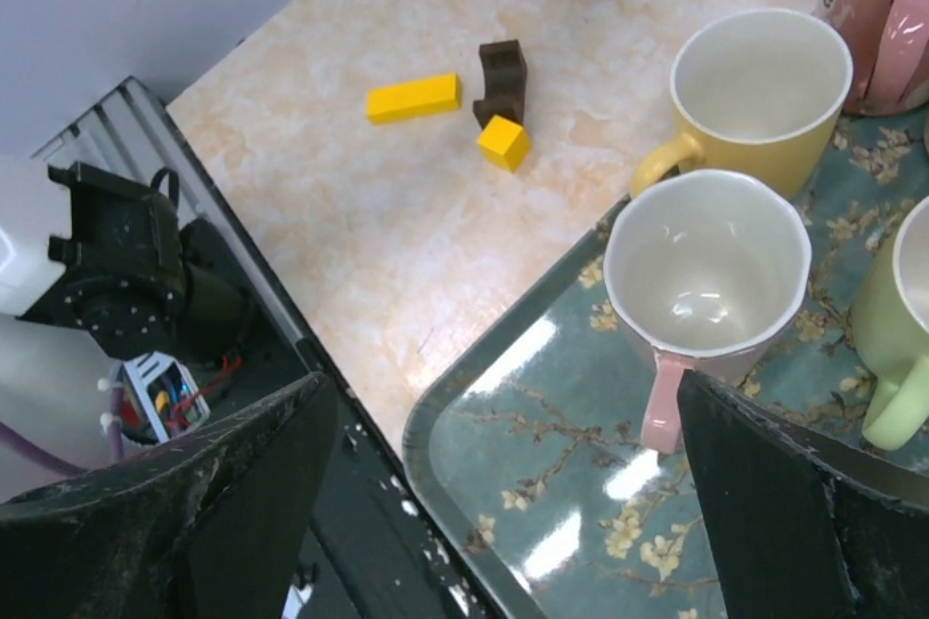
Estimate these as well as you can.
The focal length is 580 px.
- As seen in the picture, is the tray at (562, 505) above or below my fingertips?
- below
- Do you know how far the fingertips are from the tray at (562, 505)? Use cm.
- approx. 20.3 cm
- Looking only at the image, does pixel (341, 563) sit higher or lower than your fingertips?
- lower
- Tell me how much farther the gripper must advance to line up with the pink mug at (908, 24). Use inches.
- approx. 7.0 in
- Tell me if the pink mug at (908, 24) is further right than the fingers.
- yep
